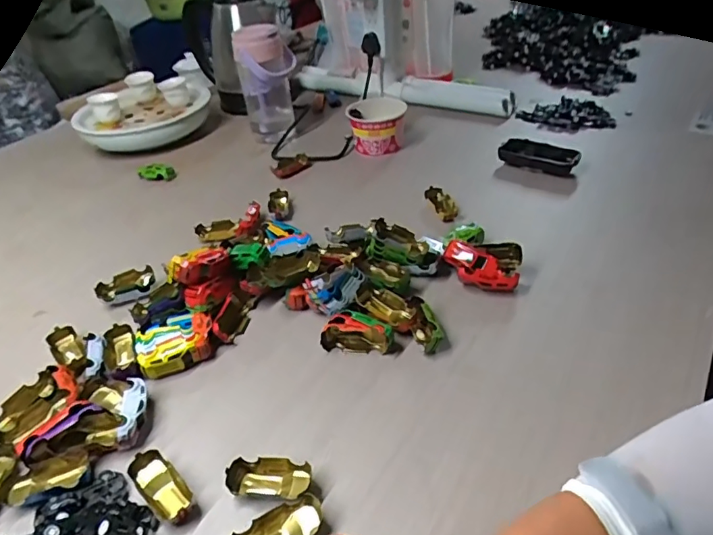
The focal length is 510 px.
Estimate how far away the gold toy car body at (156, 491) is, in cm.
39.2
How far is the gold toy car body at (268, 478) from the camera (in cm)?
38.9
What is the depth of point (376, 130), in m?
0.783
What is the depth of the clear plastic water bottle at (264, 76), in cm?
85.7
